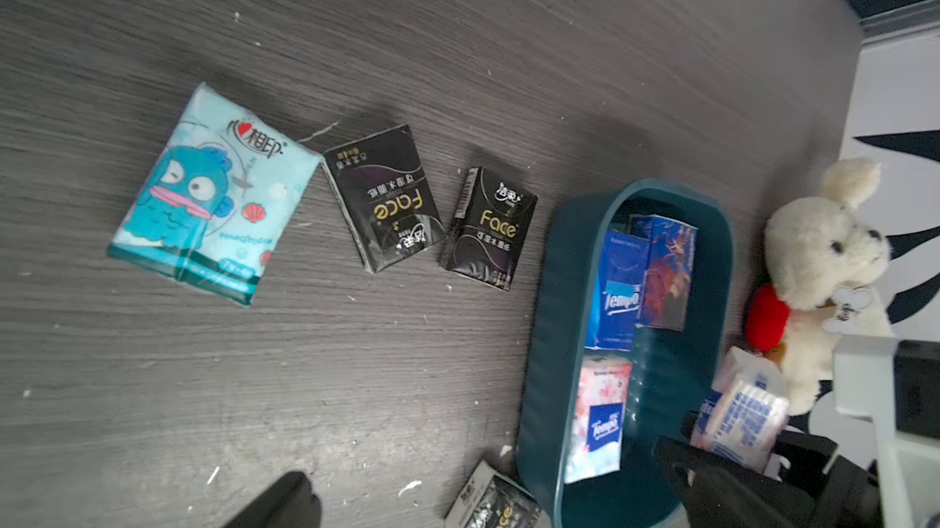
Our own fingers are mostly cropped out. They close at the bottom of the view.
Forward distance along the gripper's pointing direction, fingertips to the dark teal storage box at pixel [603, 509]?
5.4 inches.
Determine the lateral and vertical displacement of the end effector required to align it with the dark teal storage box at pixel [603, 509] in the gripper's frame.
3.3 inches to the right; 8.2 inches down.
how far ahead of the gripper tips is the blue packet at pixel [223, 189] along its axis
4.0 inches.
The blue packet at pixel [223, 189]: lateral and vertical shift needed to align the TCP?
4.5 inches to the left; 1.6 inches up.
